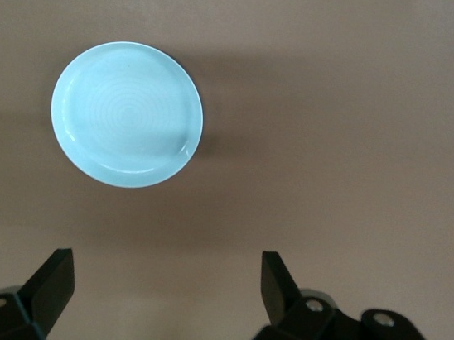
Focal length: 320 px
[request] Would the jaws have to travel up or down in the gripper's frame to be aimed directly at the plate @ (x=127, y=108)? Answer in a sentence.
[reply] Shift up.
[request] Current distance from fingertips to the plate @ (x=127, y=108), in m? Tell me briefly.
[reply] Looks like 0.272 m.
